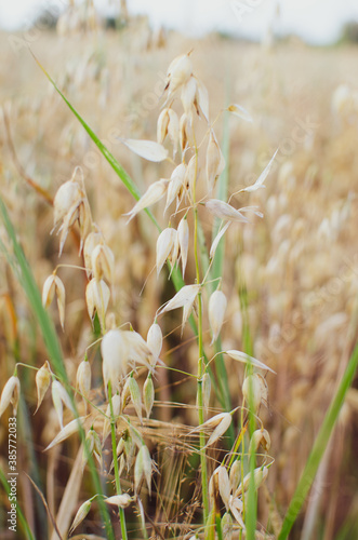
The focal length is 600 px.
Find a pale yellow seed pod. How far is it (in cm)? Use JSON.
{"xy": [114, 359], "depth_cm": 21.9}
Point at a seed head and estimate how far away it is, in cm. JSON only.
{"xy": [216, 312], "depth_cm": 26.1}
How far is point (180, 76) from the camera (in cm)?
24.1
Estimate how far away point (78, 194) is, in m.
0.260
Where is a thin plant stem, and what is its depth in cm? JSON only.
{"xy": [199, 362], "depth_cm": 24.4}
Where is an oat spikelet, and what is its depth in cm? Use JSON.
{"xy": [42, 382], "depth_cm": 27.1}
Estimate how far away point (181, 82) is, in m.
0.241
